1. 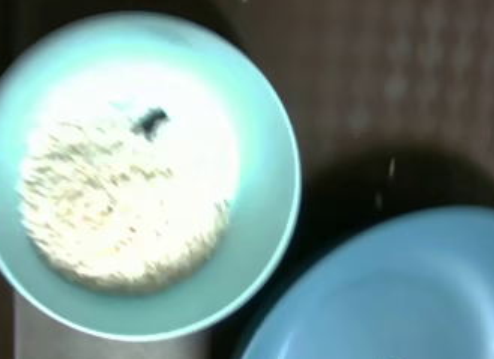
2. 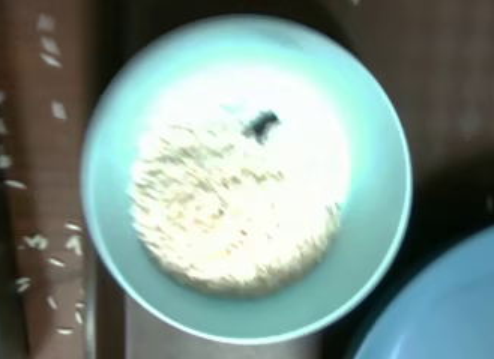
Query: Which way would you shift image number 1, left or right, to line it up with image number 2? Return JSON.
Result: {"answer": "right"}
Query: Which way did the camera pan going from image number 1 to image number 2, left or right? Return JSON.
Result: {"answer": "left"}
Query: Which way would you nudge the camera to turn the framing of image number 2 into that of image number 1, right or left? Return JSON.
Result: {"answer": "right"}
